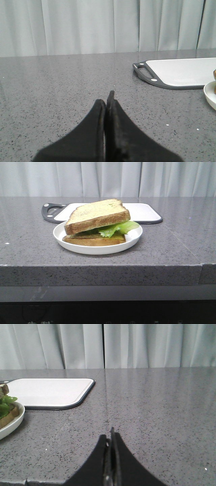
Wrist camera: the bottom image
Need depth of the bottom slice at (10, 415) from the camera.
A: 34.1 cm
B: 59.4 cm
C: 103.3 cm
D: 19.6 cm
A
How far back from the lens is the spot at (119, 452)?
A: 14.8 cm
B: 8.6 cm
B
Can you tell me whether the spot at (116, 369) or the spot at (121, 435) is closer to the camera?
A: the spot at (121, 435)
B: the spot at (116, 369)
A
Based on this photo, what's the distance between the spot at (121, 435) and the spot at (105, 356)?
A: 54.7 cm
B: 84.1 cm
A
What's the spatial distance between the spot at (60, 346) and the bottom slice at (10, 415)?
A: 26.8 cm
B: 51.9 cm
C: 100.7 cm
B
Estimate depth: the spot at (60, 346).
A: 25.6 cm
B: 134.7 cm
C: 77.5 cm
D: 44.6 cm
C
Say how far the spot at (209, 367) is from the spot at (116, 369).
A: 21.9 cm
B: 39.6 cm
B
